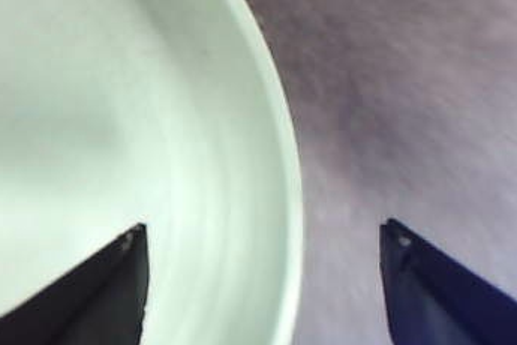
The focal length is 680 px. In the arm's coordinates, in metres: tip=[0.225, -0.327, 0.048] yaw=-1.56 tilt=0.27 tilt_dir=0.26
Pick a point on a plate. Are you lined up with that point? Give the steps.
Plate: at (26, 69)
Going straight down, the gripper lands at: (278, 233)
Error right in the picture ~ -0.059 m
Error up in the picture ~ 0.036 m
Picture right, in the arm's axes = (cos(yaw), sin(yaw)) = (cos(-1.56), sin(-1.56)) = (0.011, -1.000)
Picture up, in the arm's axes = (-sin(yaw), cos(yaw)) = (1.000, 0.011)
Move = error right * picture right + error up * picture up = -0.059 * (0.011, -1.000) + 0.036 * (1.000, 0.011) = (0.035, 0.059) m
Target = tip + move = (0.225, -0.327) + (0.035, 0.059) = (0.260, -0.268) m
Length of the move = sqrt(0.035**2 + 0.059**2) = 0.069 m
Lined up (within 0.02 m)? 0.069 >= 0.02, so no
